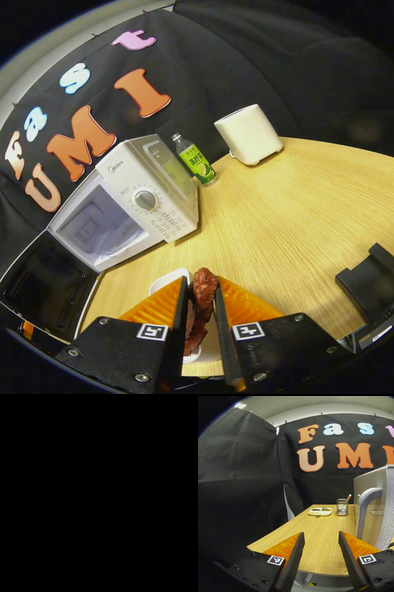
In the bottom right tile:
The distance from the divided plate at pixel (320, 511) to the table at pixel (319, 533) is 29.8cm.
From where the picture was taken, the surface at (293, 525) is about 47.6cm away.
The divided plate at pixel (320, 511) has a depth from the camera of 64.5cm.
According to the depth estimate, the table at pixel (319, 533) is 36.3cm from the camera.
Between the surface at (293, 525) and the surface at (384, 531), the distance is 44.4cm.
